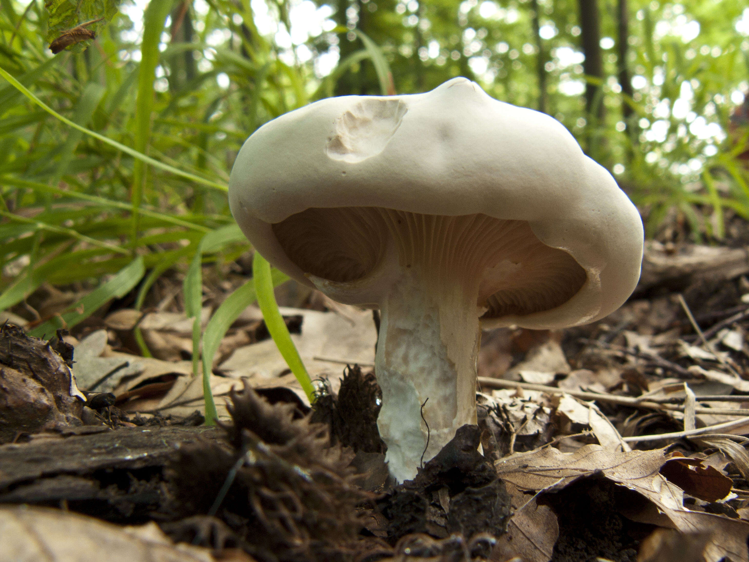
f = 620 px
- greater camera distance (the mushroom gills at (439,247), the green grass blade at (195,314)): The green grass blade.
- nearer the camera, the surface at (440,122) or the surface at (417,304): The surface at (440,122).
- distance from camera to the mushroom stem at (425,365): 10.5 cm.
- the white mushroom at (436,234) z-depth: 10.4 cm.
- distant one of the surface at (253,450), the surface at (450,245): The surface at (450,245).
